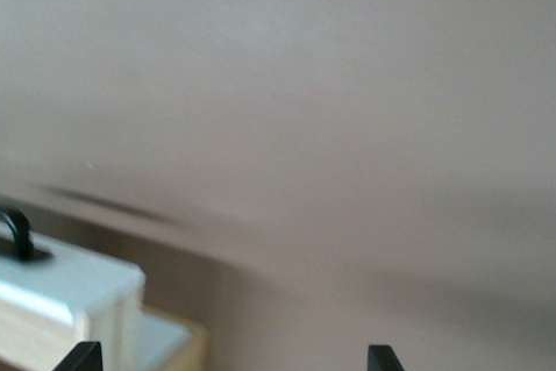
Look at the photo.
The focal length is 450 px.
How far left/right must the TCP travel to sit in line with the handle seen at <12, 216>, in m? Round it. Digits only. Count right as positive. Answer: -0.18
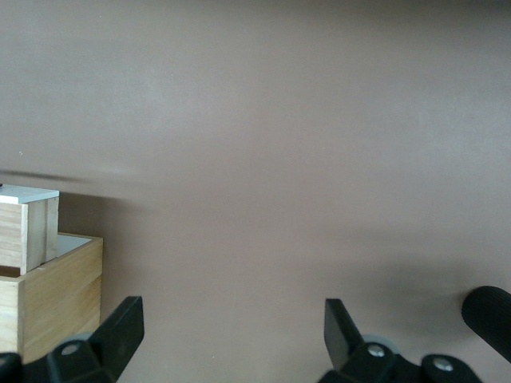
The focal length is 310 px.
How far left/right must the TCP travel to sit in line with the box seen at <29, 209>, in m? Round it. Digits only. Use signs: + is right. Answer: -0.30
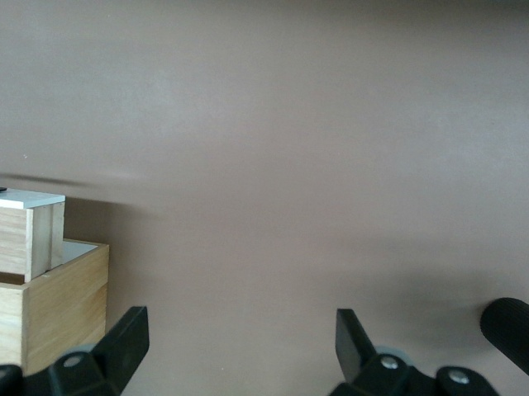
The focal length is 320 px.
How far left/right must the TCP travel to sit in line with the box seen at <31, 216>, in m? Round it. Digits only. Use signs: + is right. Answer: -0.29
